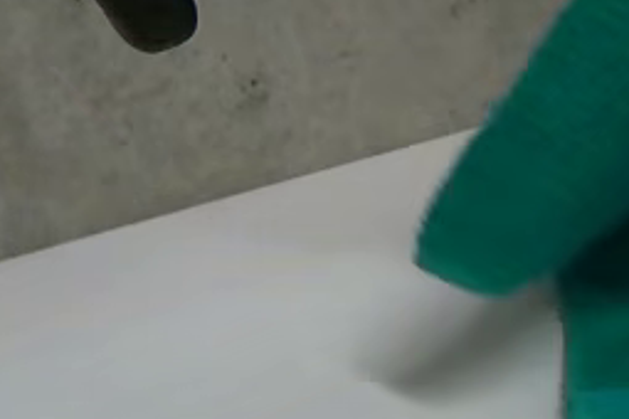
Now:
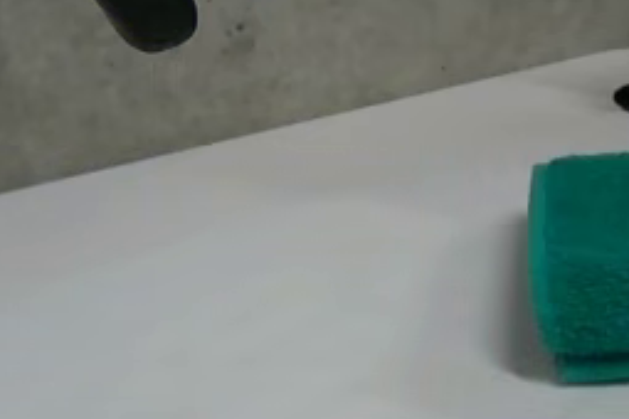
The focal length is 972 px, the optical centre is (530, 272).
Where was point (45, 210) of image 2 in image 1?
[68, 270]
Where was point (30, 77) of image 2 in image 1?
[52, 140]
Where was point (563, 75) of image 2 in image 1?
hidden
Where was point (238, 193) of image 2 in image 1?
[255, 248]
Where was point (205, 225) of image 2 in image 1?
[225, 282]
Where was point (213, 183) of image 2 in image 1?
[231, 238]
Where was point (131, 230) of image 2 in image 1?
[153, 289]
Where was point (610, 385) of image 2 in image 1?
out of view
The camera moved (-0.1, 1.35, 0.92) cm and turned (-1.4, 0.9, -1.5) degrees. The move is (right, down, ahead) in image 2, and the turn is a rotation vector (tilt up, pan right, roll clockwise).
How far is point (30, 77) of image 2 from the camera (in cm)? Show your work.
In image 1: (52, 140)
Lens distortion: small
Without the rotation = (52, 140) rotated by (1.4, -0.9, 1.5) degrees = (35, 102)
Parallax in y = 102 - 77 = 25 px
Pixels from centre = 102 - 272 = -170 px
Depth = (focal length · move down - pixels from centre · move ahead) / parallax = (972 · 1.35 - (-170) · 0.92) / 25 = (1312.2 - (-156.4)) / 25 = 1468.6 / 25 = 58.7 cm
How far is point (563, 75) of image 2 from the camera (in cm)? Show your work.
In image 1: hidden, so can't triangulate
Estimated depth ≈ 88.3 cm
